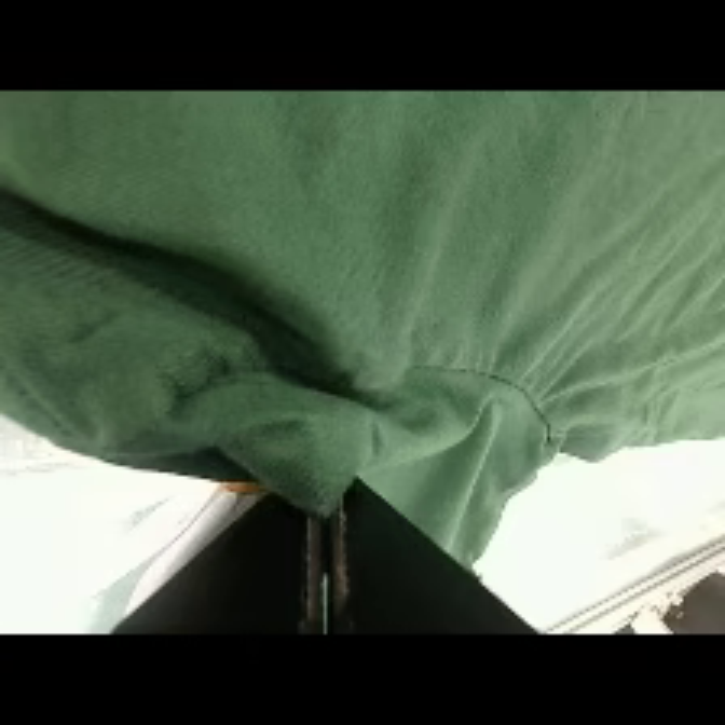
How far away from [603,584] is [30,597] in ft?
1.33

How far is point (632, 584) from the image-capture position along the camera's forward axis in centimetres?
54.1

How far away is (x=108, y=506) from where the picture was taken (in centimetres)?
16.9

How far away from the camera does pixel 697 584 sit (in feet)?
2.08

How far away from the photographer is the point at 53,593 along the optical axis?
0.18 meters

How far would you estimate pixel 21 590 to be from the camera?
169 mm

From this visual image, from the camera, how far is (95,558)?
0.18 meters

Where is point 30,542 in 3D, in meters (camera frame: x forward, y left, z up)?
(0.162, 0.064, -0.035)

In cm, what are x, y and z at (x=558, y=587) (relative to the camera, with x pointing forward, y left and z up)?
(43.1, -12.3, -11.8)

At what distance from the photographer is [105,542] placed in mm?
175

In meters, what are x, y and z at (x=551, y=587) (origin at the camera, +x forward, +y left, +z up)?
(0.422, -0.116, -0.115)

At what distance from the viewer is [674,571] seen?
23.26 inches

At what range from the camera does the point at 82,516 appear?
0.17m
